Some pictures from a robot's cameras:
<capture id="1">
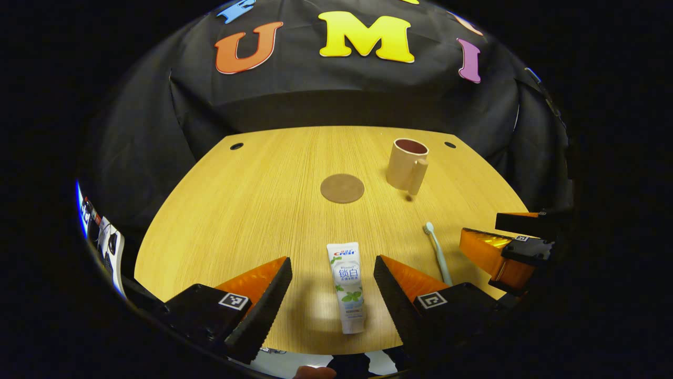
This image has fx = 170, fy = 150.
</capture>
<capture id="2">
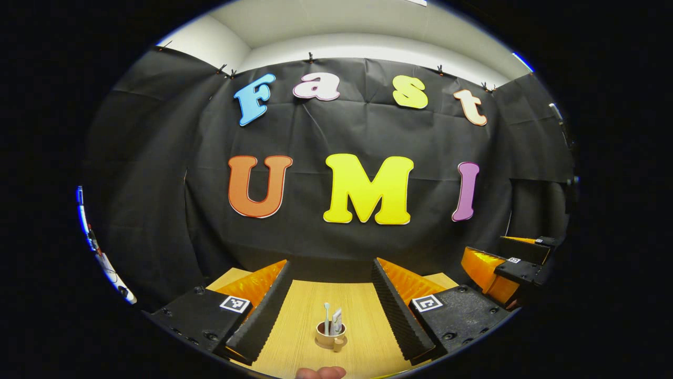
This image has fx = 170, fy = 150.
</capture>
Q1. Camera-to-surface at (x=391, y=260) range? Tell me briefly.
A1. 0.618m or so.

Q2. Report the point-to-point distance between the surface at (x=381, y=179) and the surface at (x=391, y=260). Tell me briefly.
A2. That's roughly 0.386m.

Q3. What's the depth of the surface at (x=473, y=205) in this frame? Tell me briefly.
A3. I'd estimate 0.612m.

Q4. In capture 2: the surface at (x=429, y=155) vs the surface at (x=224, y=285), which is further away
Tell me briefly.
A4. I'd go with the surface at (x=429, y=155).

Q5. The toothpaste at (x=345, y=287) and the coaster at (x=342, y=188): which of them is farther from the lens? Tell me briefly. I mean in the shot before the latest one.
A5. That would be the coaster.

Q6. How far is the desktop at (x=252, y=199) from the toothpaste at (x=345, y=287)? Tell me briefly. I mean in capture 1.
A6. Roughly 0.234m.

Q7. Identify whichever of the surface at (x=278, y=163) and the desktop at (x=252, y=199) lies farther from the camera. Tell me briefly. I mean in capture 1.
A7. The surface at (x=278, y=163).

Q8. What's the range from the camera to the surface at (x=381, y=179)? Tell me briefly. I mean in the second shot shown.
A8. Roughly 0.637m.

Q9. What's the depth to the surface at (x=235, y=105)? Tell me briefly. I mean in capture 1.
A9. Close to 0.485m.

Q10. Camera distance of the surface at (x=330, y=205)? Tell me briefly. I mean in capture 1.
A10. That's 0.282m.

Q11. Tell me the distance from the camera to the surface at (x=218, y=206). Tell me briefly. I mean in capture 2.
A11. Close to 0.606m.

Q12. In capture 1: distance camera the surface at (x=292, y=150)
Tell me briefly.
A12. Roughly 0.433m.

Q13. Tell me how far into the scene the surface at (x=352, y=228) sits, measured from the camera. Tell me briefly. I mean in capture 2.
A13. Maybe 0.632m.

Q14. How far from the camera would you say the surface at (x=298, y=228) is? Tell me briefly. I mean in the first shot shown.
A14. It's roughly 0.244m from the lens.

